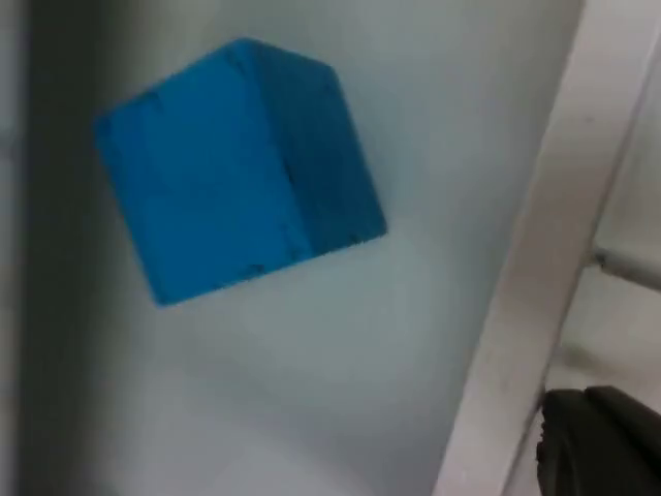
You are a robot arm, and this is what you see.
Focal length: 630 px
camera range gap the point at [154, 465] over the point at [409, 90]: 5.0 centimetres
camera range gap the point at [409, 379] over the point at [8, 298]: 4.5 centimetres
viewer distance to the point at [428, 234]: 19.5 centimetres
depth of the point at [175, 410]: 23.8 centimetres
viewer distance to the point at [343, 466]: 22.0 centimetres
